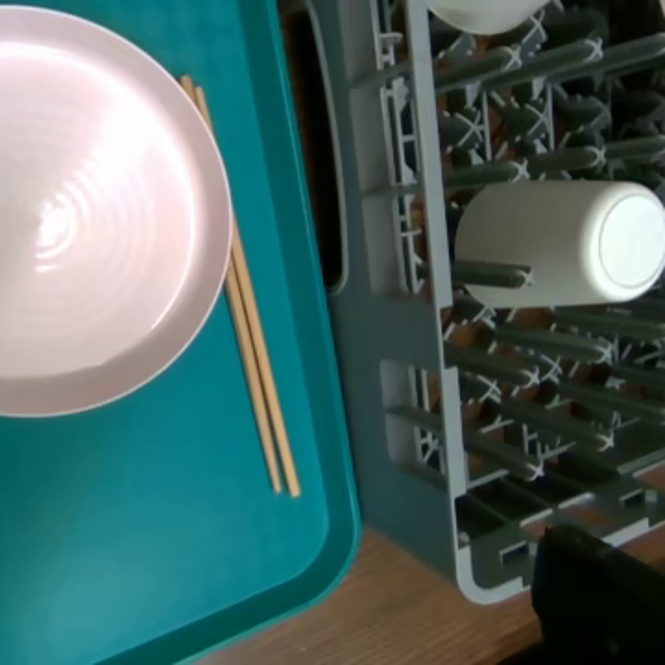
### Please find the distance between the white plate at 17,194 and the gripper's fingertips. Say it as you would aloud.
Twenty-four centimetres.

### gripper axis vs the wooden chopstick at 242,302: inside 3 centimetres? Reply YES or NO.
NO.

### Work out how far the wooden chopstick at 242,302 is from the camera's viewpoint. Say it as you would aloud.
Thirty-four centimetres.

